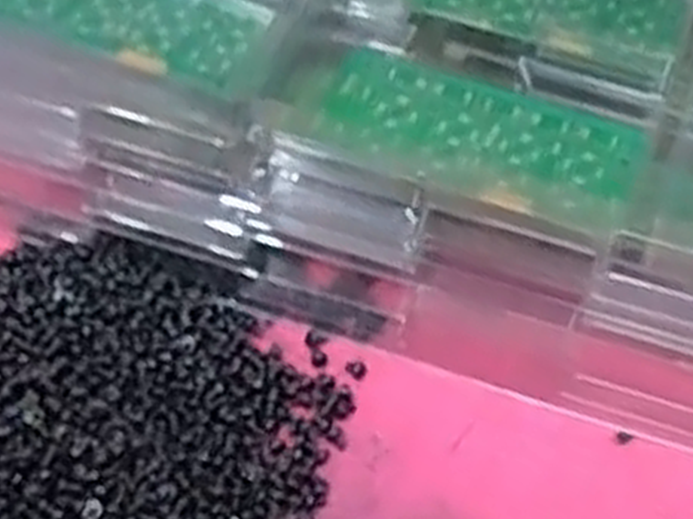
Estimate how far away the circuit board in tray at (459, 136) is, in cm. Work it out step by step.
Edge pixels: (324, 92), (634, 183)
Physical span: about 9.4 cm
Span in the image = sqrt((634 - 324)^2 + (183 - 92)^2) = 323 px
Focal length: about 1200 px
Depth = focal length * physical span / span in the image = 1200 * 9.4 / 323 = 34.9 cm
